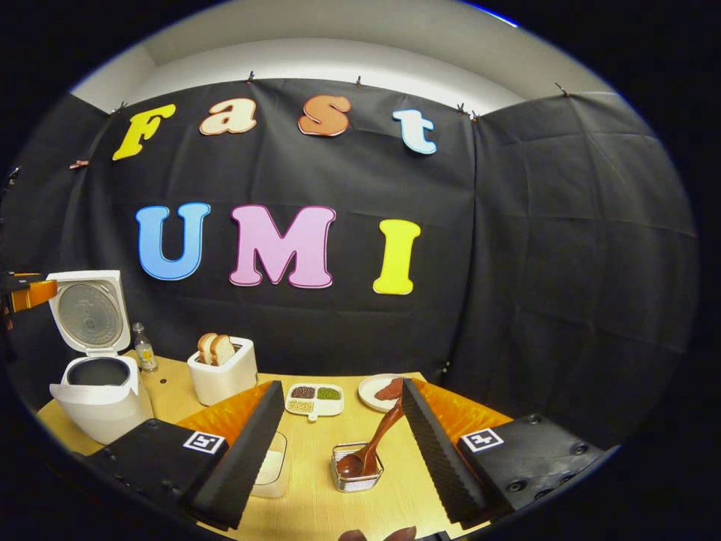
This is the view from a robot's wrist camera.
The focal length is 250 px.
**Question:** Depth of the surface at [538, 316] from the viewer? In cm, please.
**Answer:** About 67.0 cm

**Question:** So how far away from us is the surface at [212, 387] in this picture? In cm, please.
**Answer:** About 42.8 cm

**Question:** how far the surface at [218, 219] from the surface at [270, 288]
In cm, please.
**Answer:** About 33.7 cm

**Question:** If I'm looking through this camera, how far away is the surface at [218, 219]? In cm, please.
**Answer:** About 71.7 cm

